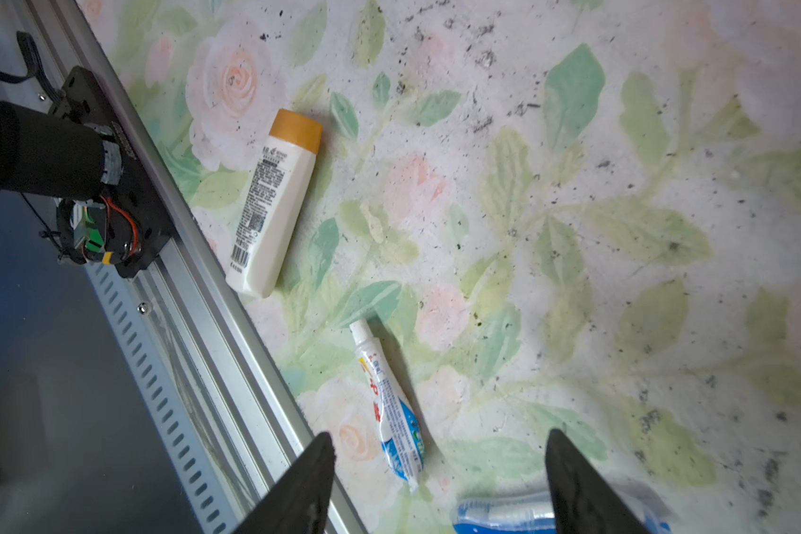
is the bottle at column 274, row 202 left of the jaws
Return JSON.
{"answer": true}

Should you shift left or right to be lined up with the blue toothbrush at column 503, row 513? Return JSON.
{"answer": "right"}

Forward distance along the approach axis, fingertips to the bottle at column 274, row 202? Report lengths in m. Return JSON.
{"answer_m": 0.139}

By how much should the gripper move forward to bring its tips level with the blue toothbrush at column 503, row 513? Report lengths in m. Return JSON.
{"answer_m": 0.038}

